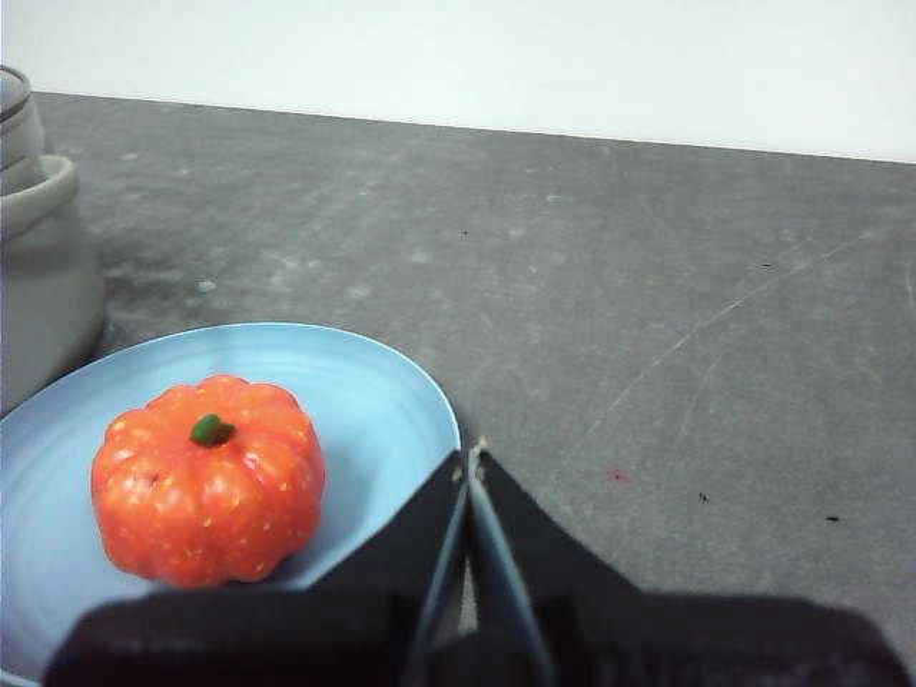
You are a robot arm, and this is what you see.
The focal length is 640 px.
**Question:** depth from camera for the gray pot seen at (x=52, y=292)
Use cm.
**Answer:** 29.1

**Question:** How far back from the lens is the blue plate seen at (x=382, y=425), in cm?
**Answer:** 31.4

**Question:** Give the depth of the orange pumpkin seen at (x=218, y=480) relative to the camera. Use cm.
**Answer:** 21.4

